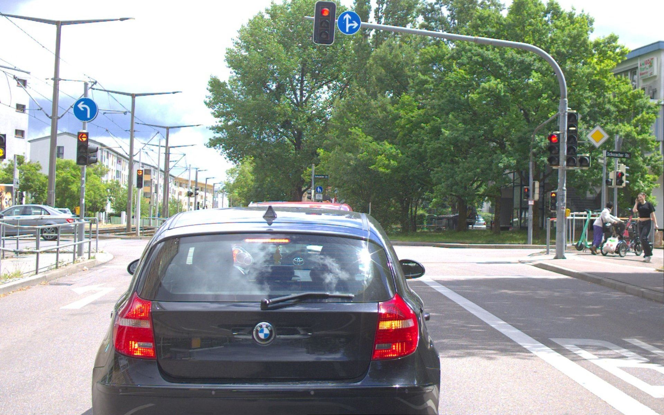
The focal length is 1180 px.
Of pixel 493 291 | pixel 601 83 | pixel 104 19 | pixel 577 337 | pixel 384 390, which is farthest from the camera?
pixel 601 83

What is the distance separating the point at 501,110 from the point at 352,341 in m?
51.6

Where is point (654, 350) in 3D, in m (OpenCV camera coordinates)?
(3.32, 1.50, 12.12)

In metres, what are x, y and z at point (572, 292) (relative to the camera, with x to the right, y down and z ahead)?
(4.02, 1.47, 19.60)

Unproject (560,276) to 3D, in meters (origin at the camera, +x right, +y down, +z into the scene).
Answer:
(4.54, 1.44, 23.33)

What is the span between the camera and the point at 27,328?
43.6ft

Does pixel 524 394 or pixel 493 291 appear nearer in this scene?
pixel 524 394

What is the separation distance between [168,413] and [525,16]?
55649 millimetres

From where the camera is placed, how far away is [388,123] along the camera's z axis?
7161 centimetres

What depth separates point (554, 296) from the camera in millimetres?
18924

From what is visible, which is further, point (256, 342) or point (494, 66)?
point (494, 66)

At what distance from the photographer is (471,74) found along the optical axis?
61.0 metres

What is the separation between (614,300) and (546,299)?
41.2 inches

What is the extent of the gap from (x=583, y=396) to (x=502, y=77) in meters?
48.2

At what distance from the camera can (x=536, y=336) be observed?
13.2 meters

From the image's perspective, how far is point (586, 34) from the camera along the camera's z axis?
56.0 m

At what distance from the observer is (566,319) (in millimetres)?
15221

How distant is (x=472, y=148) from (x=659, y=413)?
5863cm

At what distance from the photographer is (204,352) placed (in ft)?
17.5

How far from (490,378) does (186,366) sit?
5.13 m

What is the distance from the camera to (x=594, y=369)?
34.8 feet

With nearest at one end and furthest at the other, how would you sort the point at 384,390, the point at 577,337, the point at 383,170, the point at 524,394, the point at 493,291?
the point at 384,390
the point at 524,394
the point at 577,337
the point at 493,291
the point at 383,170

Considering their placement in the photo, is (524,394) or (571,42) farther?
(571,42)
